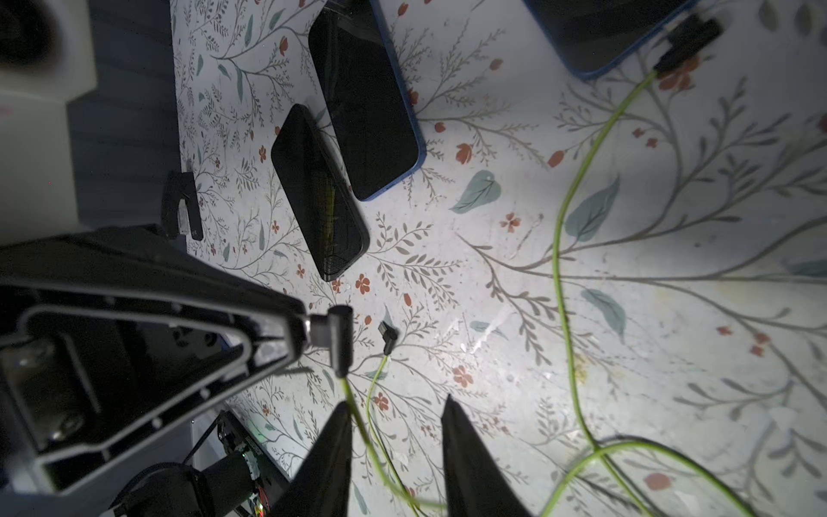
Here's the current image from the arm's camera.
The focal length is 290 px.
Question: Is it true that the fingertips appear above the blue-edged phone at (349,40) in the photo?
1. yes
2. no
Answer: 2. no

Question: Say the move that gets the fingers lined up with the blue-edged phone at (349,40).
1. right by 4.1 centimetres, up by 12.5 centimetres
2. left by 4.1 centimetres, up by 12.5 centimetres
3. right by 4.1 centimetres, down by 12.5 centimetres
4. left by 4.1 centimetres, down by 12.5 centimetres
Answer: 2. left by 4.1 centimetres, up by 12.5 centimetres

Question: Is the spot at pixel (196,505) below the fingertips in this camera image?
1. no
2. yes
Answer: 2. yes

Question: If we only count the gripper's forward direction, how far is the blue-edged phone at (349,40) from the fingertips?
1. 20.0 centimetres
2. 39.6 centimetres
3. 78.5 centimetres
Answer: 1. 20.0 centimetres

